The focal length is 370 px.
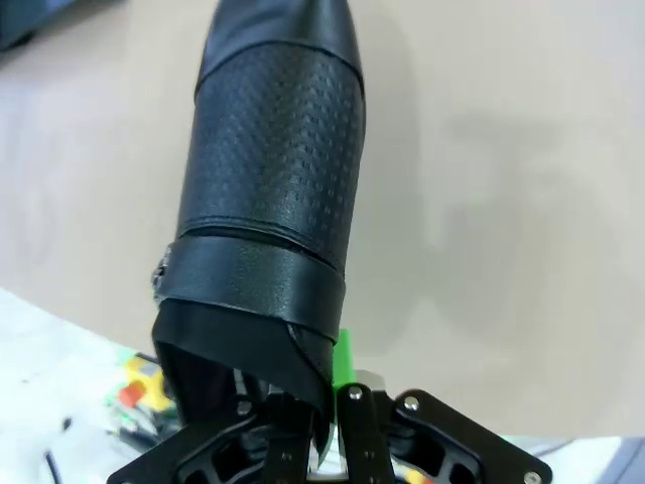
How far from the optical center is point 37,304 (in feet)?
1.50

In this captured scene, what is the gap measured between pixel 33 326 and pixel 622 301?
82.2cm

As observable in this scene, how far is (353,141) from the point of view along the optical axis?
4.78 inches

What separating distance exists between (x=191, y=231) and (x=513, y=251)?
22.9cm

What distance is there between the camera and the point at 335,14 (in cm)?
12.1

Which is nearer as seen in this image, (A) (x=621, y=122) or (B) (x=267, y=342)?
(B) (x=267, y=342)

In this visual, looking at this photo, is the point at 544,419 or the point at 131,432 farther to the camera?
the point at 131,432

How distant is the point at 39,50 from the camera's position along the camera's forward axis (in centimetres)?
33.3

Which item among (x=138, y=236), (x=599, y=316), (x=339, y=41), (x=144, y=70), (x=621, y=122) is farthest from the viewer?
(x=138, y=236)

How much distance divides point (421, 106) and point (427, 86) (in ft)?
0.05

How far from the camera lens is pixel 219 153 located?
0.357ft

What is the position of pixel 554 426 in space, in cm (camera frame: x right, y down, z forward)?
(21.9, 16.6, 26.7)

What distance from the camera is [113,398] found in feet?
1.89

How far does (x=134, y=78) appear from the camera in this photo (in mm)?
301

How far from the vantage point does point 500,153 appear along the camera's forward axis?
0.762 ft

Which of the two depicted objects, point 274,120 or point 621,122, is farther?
point 621,122

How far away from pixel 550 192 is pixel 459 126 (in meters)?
0.08

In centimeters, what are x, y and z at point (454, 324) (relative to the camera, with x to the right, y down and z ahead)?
(10.4, 5.9, 27.4)

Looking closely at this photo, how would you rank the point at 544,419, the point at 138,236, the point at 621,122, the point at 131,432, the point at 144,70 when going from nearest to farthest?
the point at 621,122, the point at 544,419, the point at 144,70, the point at 138,236, the point at 131,432

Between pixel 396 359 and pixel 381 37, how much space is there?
25.6cm

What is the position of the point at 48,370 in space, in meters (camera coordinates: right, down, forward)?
(-0.499, 0.220, 0.508)

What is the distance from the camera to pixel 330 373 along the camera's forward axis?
107 millimetres

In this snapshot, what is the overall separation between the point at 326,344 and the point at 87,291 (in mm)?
422
